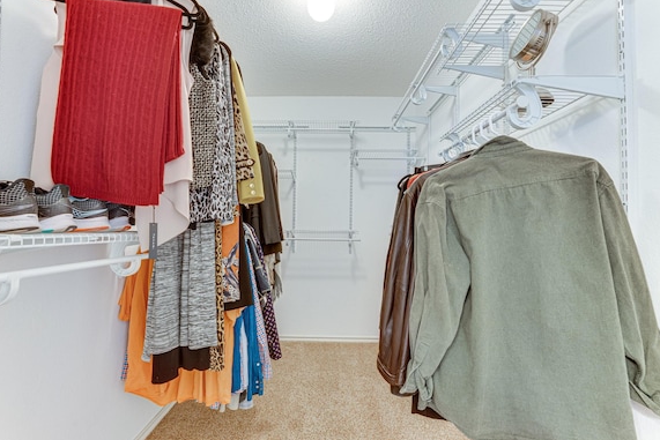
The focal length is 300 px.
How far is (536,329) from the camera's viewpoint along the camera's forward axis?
81 cm

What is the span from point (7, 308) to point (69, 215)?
429 mm

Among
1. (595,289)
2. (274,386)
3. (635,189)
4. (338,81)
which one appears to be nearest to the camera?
(595,289)

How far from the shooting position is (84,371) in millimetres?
1109

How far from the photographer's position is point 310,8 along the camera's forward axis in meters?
1.46

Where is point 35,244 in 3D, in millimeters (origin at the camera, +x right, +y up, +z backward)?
(-617, -51, -599)

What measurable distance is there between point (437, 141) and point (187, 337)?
7.07ft

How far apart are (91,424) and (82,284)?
0.57 m

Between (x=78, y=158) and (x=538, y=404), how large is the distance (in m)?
1.32

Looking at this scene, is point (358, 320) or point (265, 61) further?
point (358, 320)

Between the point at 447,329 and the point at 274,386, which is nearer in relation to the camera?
the point at 447,329

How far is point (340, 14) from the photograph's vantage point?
1.74 meters

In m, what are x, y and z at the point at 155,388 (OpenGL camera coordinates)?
(-0.72, -0.69, -1.19)

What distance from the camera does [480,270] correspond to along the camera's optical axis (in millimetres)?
830

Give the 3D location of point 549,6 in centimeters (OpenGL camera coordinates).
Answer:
(82, 80, -117)

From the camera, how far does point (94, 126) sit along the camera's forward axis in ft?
2.39

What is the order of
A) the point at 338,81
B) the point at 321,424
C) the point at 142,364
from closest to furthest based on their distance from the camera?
1. the point at 142,364
2. the point at 321,424
3. the point at 338,81

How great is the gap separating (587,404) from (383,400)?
54.5 inches

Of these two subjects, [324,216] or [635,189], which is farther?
[324,216]

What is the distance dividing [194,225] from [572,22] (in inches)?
60.4

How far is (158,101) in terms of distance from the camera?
29.5 inches

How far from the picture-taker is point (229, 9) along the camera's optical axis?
170 centimetres

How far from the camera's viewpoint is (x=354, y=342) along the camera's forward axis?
2767 mm
